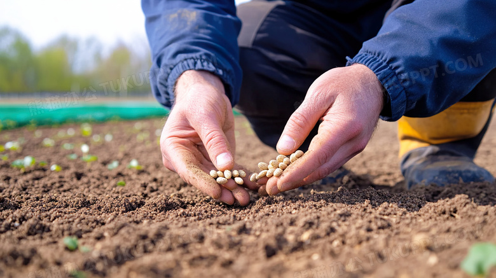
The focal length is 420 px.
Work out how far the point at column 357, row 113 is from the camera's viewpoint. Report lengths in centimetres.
The distance from the camera to the point at column 357, row 113 is 50.9 centimetres.
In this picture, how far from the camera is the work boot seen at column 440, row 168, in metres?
From the viewpoint of this photo, the work boot seen at column 440, row 168 is 0.672 metres away.
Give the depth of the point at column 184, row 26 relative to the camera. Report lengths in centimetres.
The point at column 184, row 26 has a depth from the camera of 69.7 centimetres.
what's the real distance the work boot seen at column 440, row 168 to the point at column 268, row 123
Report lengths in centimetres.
The straight-line distance between the work boot seen at column 440, row 168 and the point at column 268, row 123 is 35.0 centimetres.
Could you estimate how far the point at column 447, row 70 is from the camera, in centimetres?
The distance between the lens and the point at column 447, row 70 is 55.3 centimetres.
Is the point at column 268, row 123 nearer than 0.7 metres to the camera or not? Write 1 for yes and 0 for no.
0
